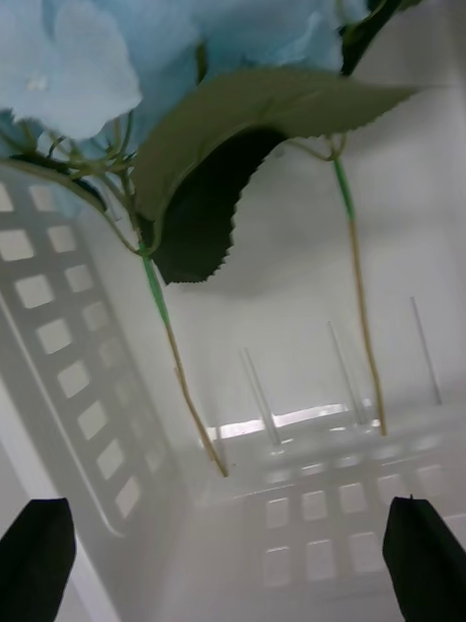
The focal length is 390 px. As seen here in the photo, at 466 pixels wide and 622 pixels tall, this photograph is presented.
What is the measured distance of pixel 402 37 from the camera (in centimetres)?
20.9

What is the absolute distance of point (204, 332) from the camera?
10.25 inches

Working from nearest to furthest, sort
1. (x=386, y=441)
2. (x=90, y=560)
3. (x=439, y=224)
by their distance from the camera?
(x=90, y=560)
(x=439, y=224)
(x=386, y=441)

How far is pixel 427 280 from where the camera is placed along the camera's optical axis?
0.234 meters

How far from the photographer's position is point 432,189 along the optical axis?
0.731ft

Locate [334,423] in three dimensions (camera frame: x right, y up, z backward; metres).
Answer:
(0.068, -0.076, -0.262)

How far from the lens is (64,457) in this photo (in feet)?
0.630

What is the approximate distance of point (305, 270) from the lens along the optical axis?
24.3 centimetres

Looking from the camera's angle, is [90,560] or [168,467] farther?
[168,467]

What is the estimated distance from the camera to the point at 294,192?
0.767 ft

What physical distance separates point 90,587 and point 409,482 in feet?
0.625

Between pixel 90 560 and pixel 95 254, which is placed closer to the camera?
pixel 90 560

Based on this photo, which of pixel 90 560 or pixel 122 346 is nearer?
pixel 90 560

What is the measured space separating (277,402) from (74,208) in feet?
0.598

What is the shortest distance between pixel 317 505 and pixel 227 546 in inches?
2.46

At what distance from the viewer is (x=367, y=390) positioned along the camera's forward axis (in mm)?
254

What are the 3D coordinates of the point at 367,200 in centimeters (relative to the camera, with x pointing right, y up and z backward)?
(7.8, 6.5, -22.9)

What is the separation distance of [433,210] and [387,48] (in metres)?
0.090

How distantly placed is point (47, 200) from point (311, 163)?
0.158 meters

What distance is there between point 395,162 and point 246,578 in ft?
0.824

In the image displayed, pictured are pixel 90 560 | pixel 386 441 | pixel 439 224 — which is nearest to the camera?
pixel 90 560

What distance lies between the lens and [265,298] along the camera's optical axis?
0.250 metres

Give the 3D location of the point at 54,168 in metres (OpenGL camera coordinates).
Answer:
(-0.109, 0.087, -0.239)
